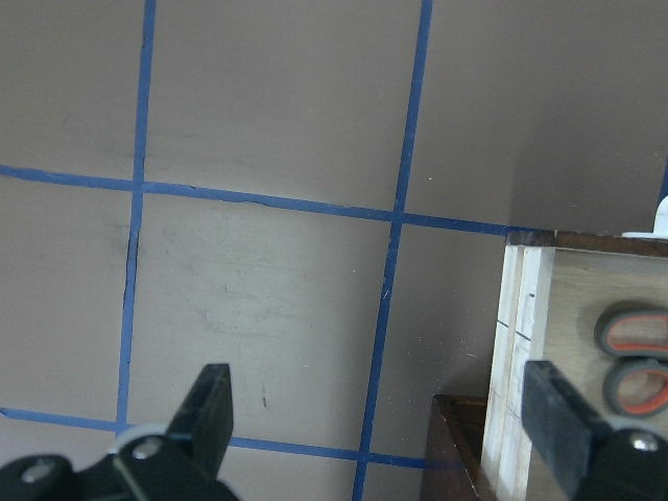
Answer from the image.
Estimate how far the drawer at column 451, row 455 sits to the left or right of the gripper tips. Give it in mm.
70 mm to the right
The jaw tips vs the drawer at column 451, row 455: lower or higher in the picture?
higher
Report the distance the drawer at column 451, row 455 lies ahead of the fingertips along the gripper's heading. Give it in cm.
roughly 19.6 cm
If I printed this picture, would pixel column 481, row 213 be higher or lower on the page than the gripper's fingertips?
higher
